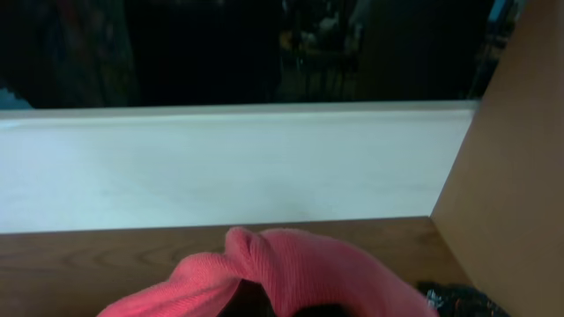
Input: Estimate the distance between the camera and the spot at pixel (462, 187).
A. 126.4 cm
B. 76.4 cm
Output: B. 76.4 cm
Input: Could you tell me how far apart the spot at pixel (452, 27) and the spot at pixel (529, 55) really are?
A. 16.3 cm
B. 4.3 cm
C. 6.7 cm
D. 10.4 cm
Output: A. 16.3 cm
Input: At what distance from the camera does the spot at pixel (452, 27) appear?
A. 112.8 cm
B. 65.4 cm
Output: B. 65.4 cm
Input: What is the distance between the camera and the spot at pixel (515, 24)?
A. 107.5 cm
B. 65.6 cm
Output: B. 65.6 cm
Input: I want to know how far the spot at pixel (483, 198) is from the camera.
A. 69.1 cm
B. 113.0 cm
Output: A. 69.1 cm
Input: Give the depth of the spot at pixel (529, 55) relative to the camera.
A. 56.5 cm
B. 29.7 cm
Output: A. 56.5 cm
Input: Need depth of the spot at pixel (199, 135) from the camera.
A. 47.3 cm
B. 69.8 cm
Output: B. 69.8 cm
